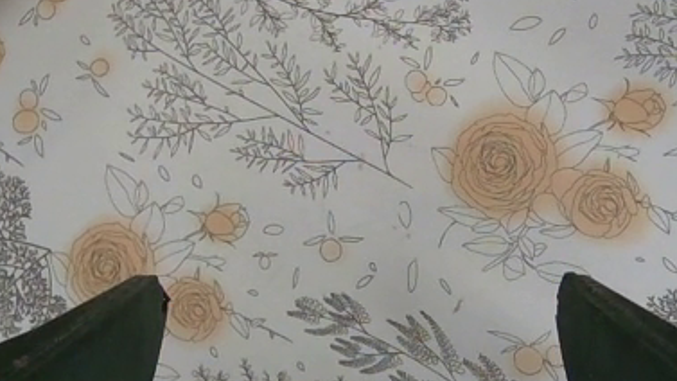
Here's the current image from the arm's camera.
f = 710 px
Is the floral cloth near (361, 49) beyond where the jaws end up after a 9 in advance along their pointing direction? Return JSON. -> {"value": false}
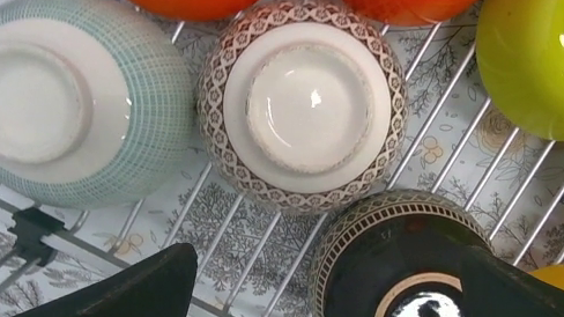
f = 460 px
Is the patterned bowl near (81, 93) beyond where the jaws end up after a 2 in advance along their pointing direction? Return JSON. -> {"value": true}
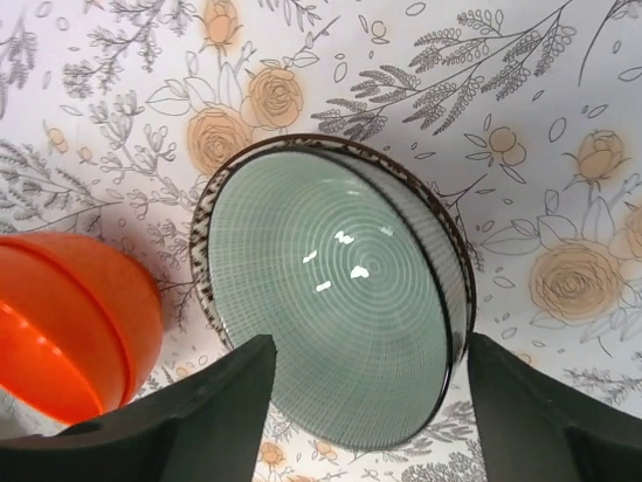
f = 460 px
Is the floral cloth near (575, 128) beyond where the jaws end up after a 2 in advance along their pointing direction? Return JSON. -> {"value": true}
